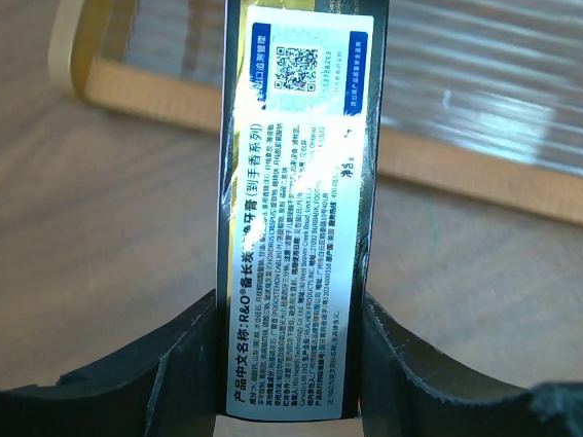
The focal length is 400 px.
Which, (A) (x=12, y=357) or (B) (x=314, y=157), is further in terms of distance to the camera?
(A) (x=12, y=357)

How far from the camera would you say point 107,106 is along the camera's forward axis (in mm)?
200

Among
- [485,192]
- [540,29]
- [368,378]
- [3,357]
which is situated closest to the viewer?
[368,378]

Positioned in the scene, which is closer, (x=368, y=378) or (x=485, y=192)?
(x=368, y=378)

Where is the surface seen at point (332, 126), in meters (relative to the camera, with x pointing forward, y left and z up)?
(0.115, -0.012, 0.026)

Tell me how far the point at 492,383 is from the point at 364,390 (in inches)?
1.90

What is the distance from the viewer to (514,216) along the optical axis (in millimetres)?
201

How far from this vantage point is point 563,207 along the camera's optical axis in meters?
0.177

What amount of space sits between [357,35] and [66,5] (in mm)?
144

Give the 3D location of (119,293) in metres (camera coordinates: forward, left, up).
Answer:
(0.218, 0.092, -0.040)

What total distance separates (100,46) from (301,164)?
0.466 ft

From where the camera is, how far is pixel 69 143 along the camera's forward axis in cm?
22.4

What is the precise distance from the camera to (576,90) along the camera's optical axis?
0.198m

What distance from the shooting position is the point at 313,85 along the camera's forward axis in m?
0.114

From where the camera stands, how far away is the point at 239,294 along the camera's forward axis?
118 mm

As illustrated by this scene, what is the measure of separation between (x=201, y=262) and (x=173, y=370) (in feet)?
0.442

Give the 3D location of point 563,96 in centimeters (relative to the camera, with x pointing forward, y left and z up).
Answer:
(19.9, -14.0, 6.3)

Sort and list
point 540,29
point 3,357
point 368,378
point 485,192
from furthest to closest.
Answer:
1. point 3,357
2. point 540,29
3. point 485,192
4. point 368,378

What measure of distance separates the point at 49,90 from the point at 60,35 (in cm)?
5.3

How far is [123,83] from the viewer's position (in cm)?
19.6

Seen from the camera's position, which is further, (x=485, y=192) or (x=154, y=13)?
(x=154, y=13)

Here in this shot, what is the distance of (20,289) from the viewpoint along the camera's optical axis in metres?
0.223
